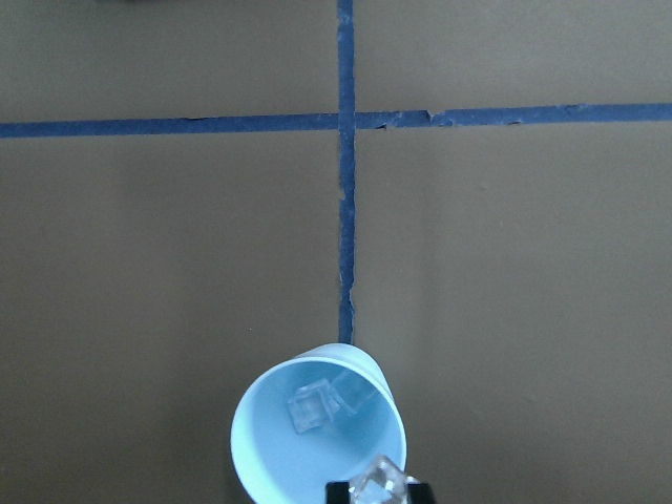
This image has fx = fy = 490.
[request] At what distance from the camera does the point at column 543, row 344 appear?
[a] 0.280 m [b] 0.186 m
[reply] [a]
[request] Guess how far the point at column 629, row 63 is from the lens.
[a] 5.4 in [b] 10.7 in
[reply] [b]
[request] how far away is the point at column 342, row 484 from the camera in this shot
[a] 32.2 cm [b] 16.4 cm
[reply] [b]
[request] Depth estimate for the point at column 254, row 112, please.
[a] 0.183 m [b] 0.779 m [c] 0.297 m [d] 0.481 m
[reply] [c]
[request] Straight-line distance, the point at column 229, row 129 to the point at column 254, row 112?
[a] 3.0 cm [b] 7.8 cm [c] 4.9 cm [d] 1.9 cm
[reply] [d]
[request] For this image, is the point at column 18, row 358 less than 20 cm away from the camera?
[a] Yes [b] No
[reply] [b]
